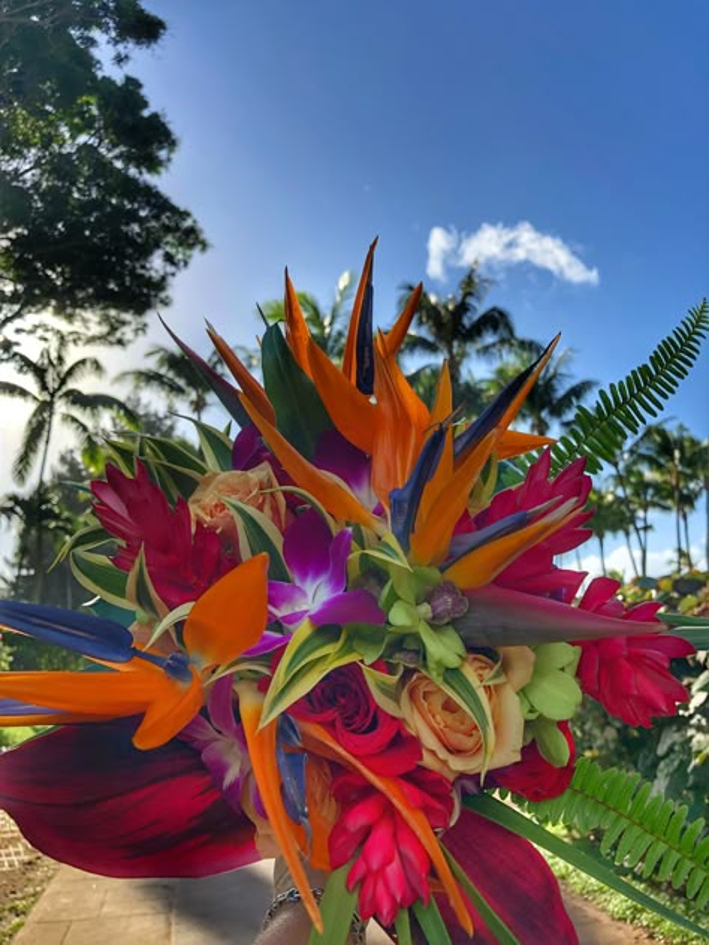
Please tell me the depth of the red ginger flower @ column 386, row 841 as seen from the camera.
Approx. 25.5 inches

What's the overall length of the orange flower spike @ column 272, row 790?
Approx. 5.4 inches

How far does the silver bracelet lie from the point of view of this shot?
Approx. 27.8 inches

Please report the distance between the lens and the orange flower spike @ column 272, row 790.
Approx. 24.6 inches

